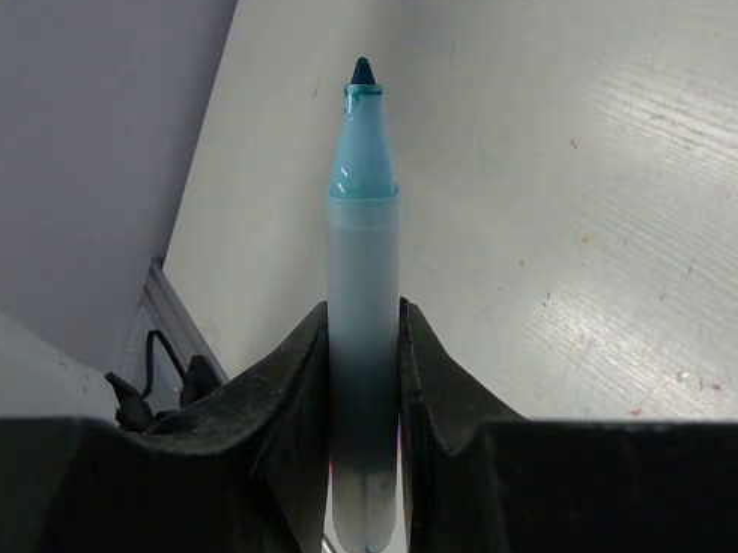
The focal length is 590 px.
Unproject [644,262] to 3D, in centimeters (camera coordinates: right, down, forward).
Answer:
(14.0, -0.7, 29.6)

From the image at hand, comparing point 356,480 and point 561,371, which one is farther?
point 561,371

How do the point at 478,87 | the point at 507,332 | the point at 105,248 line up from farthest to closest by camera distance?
the point at 105,248 → the point at 478,87 → the point at 507,332

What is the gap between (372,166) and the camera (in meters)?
0.110

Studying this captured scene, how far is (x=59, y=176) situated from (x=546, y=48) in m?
0.582

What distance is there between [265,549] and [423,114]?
39.2cm

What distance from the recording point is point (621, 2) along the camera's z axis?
0.308m

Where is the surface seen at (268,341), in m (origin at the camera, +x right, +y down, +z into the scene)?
(-0.096, 0.062, 0.575)

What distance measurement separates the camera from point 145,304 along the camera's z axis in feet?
2.697

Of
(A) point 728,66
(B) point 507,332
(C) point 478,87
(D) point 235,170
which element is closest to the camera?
(A) point 728,66

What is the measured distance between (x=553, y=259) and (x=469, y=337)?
0.079m

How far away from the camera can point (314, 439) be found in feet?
0.303

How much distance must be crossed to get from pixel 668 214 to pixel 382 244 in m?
0.229

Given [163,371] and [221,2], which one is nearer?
[221,2]

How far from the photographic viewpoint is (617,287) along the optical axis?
1.007ft

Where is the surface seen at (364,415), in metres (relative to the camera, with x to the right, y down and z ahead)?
(-0.001, 0.028, 0.123)

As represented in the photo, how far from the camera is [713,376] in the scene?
0.885 feet

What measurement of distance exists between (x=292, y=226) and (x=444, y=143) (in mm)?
197

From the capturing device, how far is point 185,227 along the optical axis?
0.742m

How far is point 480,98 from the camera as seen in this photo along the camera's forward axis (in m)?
0.383

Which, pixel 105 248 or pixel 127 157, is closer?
pixel 127 157

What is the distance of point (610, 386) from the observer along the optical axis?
1.011 ft

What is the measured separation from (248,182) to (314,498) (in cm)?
55.6
